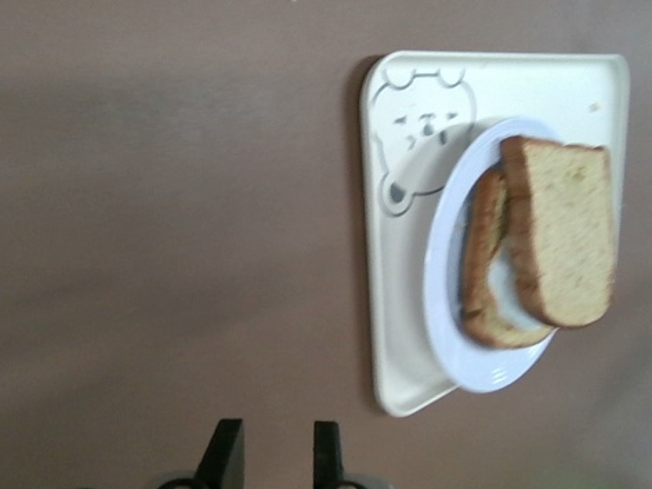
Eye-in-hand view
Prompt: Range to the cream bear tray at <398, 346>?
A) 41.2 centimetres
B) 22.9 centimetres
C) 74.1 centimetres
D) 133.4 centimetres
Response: A) 41.2 centimetres

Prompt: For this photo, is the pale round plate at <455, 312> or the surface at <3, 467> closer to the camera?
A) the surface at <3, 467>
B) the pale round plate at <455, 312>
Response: A) the surface at <3, 467>

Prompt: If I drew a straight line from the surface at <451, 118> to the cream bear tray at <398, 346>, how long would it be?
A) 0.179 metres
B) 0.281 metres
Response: A) 0.179 metres

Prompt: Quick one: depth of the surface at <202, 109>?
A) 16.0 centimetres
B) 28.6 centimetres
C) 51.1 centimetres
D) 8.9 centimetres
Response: B) 28.6 centimetres

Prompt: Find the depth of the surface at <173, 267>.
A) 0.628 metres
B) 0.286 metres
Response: B) 0.286 metres

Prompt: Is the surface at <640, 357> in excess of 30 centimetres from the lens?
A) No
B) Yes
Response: B) Yes

